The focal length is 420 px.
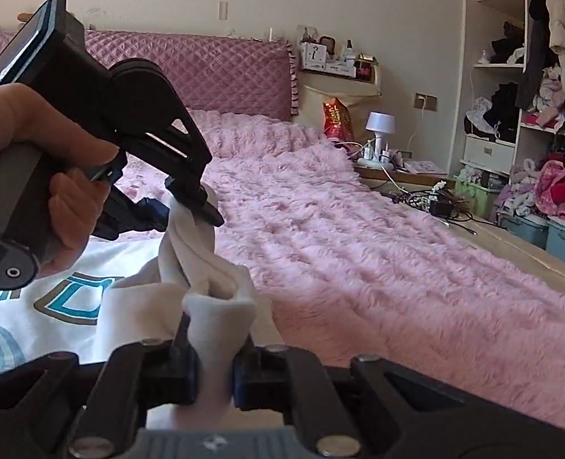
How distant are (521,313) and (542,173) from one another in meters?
1.875

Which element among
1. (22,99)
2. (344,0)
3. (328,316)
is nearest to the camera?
(22,99)

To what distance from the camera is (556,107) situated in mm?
1772

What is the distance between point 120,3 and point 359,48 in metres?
1.347

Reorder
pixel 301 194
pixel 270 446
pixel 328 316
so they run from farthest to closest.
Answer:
pixel 301 194 → pixel 328 316 → pixel 270 446

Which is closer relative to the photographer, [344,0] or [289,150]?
[289,150]

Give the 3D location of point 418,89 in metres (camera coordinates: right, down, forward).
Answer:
(0.860, -0.848, 2.395)

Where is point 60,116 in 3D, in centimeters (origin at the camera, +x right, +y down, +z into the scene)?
(-9.5, -5.0, 15.9)

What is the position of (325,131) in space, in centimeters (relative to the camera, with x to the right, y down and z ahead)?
(19.5, -43.3, 182.7)

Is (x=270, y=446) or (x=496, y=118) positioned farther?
(x=496, y=118)

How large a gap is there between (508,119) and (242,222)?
7.260 ft

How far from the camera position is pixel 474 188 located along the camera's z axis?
7.678 feet

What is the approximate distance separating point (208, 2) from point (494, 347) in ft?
7.104

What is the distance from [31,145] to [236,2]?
220.1 centimetres

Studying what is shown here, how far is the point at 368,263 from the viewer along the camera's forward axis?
0.553m

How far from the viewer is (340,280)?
473mm

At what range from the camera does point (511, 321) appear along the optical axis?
399 mm

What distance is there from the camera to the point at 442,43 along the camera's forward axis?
7.727 ft

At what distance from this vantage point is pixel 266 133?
1.501m

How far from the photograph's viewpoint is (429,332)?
38.5 cm

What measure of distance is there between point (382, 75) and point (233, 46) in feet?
3.065

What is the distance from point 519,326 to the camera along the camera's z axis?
39.1 cm
